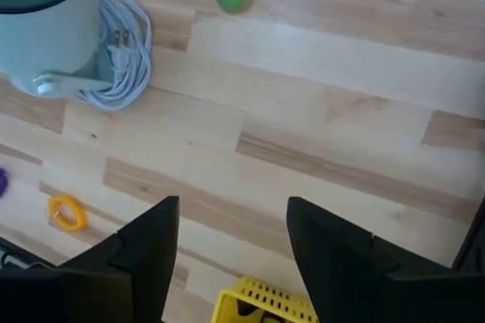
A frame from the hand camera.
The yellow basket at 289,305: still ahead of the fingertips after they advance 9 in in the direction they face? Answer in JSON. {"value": false}
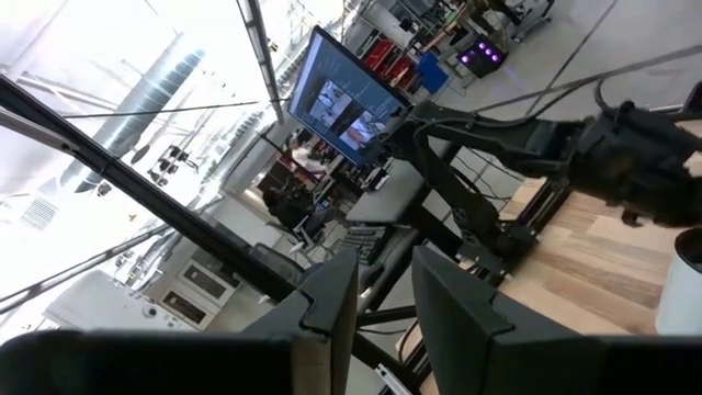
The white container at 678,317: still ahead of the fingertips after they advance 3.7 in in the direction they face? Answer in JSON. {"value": true}
